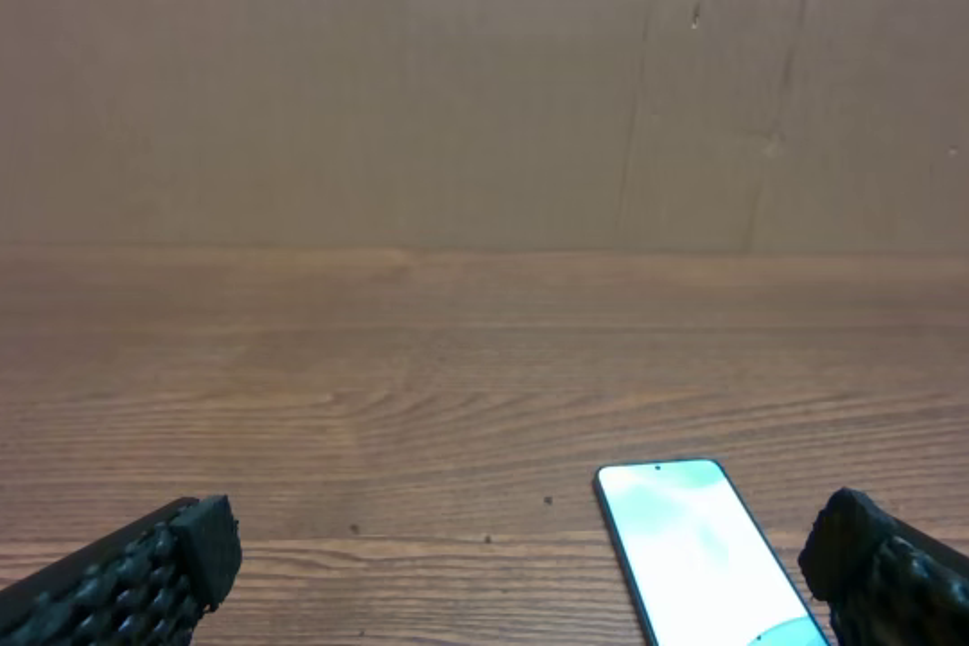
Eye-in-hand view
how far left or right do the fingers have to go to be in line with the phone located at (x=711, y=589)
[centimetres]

9.8 cm right.

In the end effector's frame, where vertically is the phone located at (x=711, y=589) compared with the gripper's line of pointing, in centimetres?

15.5 cm down.

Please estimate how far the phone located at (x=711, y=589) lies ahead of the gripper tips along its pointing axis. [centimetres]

11.6 cm.

